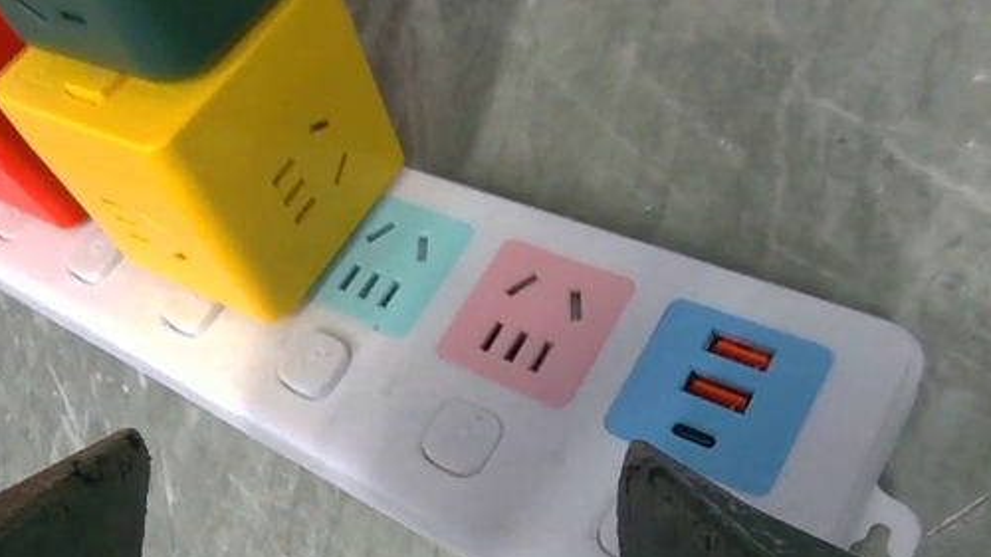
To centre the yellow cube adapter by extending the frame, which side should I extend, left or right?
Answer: left
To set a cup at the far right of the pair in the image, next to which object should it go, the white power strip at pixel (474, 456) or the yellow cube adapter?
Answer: the white power strip
